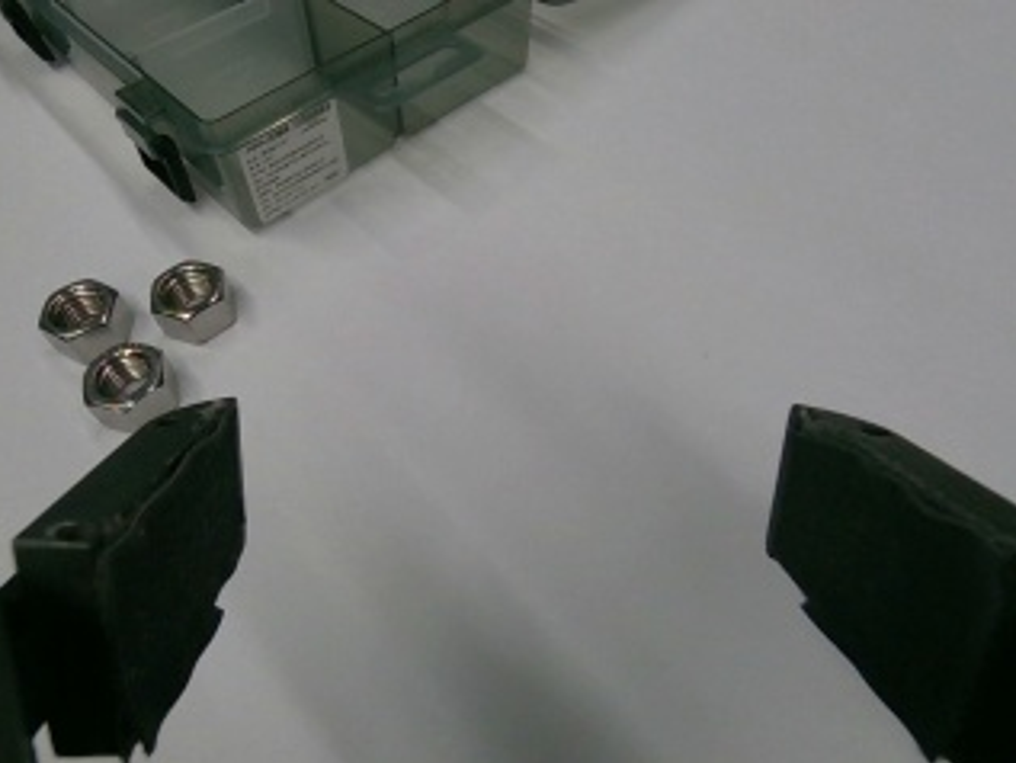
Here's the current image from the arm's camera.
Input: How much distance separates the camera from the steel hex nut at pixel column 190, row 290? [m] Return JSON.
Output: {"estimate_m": 0.203}
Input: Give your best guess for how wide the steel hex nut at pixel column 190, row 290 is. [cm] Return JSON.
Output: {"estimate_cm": 2.2}
